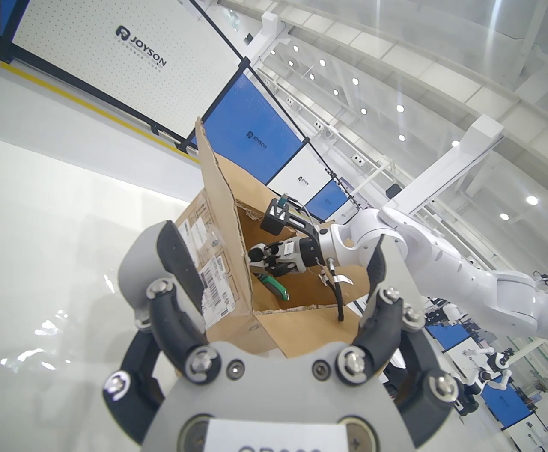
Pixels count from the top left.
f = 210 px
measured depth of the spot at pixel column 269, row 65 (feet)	24
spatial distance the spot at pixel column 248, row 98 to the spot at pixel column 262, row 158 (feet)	3
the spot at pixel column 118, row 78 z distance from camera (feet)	5
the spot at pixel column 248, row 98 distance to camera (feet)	7
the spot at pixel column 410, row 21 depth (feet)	16
